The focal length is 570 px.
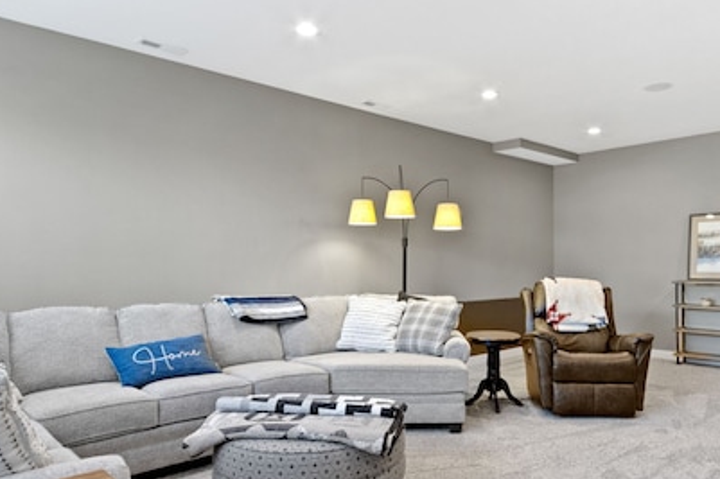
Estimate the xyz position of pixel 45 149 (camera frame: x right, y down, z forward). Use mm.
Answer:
(-1915, -547, 3840)

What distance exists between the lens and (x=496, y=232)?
656cm

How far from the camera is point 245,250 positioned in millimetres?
4646

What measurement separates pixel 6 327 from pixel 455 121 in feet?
13.3

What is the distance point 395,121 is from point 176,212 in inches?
92.6

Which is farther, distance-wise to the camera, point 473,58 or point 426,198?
point 426,198

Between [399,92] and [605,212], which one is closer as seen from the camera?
[399,92]

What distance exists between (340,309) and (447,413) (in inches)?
49.0

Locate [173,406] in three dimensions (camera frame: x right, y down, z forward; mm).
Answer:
(-962, 880, 3112)

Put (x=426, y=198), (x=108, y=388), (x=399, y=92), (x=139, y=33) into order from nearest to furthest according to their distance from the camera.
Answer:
(x=108, y=388) → (x=139, y=33) → (x=399, y=92) → (x=426, y=198)

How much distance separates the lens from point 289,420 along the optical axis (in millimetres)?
2537

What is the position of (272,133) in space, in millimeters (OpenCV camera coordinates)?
(-693, -858, 4827)

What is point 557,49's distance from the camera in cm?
374

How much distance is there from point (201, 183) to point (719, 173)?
17.3 ft

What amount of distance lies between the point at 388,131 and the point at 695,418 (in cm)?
363

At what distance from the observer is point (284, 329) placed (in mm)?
4239

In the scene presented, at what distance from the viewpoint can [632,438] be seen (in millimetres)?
3400

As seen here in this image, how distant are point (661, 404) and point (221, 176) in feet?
12.7

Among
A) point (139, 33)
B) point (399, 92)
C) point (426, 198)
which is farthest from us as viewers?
point (426, 198)

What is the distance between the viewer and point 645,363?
155 inches

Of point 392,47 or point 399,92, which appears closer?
point 392,47

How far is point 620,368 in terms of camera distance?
3.82 m

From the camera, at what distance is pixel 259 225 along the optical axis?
472 centimetres
